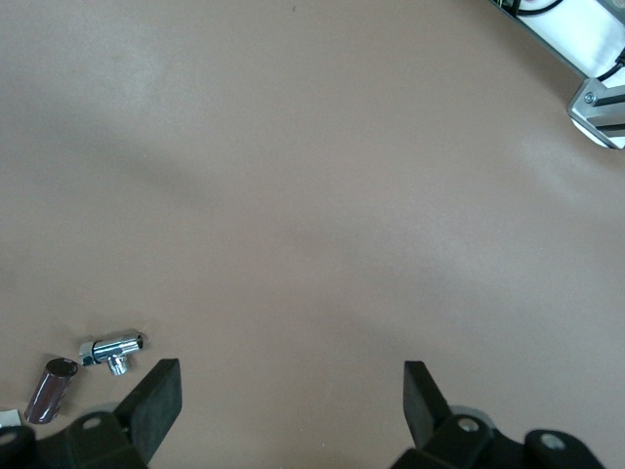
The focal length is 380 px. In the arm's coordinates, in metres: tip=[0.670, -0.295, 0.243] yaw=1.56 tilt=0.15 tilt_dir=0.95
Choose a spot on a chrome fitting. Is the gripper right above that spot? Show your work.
Chrome fitting: at (113, 351)
Spot straight below the gripper: (277, 258)
Error right in the picture: about -0.172 m
Error up in the picture: about -0.087 m
Picture right, in the arm's axes = (cos(yaw), sin(yaw)) = (cos(1.56), sin(1.56)) = (0.011, 1.000)
Picture up, in the arm's axes = (-sin(yaw), cos(yaw)) = (-1.000, 0.011)
Move = error right * picture right + error up * picture up = -0.172 * (0.011, 1.000) + (-0.087) * (-1.000, 0.011) = (0.085, -0.173) m
New position = tip + move = (0.670, -0.295) + (0.085, -0.173) = (0.755, -0.468) m
Length of the move = sqrt(0.085^2 + (-0.173)^2) = 0.193 m
Lined up (within 0.02 m)? 0.193 >= 0.02, so no
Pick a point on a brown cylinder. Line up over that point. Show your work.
Brown cylinder: at (42, 410)
Spot straight below the gripper: (277, 258)
Error right in the picture: about -0.245 m
Error up in the picture: about -0.145 m
Picture right, in the arm's axes = (cos(yaw), sin(yaw)) = (cos(1.56), sin(1.56)) = (0.011, 1.000)
Picture up, in the arm's axes = (-sin(yaw), cos(yaw)) = (-1.000, 0.011)
Move = error right * picture right + error up * picture up = -0.245 * (0.011, 1.000) + (-0.145) * (-1.000, 0.011) = (0.142, -0.247) m
New position = tip + move = (0.670, -0.295) + (0.142, -0.247) = (0.812, -0.542) m
Length of the move = sqrt(0.142^2 + (-0.247)^2) = 0.285 m
Already lined up (within 0.02 m)? 0.285 >= 0.02, so no
